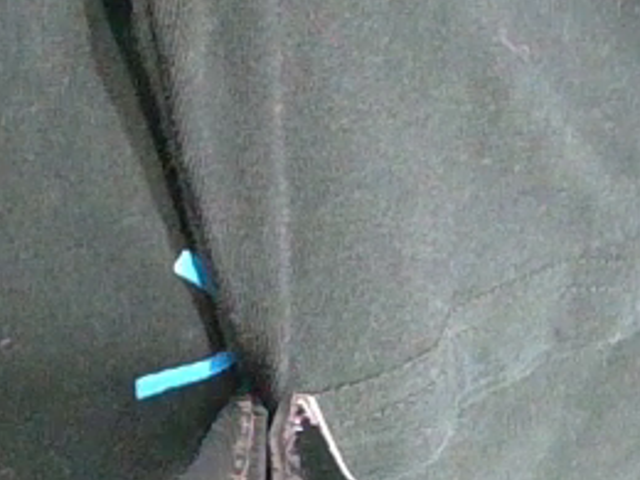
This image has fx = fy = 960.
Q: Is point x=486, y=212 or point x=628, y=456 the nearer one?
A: Point x=486, y=212.
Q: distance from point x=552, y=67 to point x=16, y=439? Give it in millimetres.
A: 113 mm.
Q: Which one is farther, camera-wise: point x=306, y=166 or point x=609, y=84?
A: Point x=609, y=84.
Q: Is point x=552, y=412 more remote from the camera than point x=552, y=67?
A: Yes.
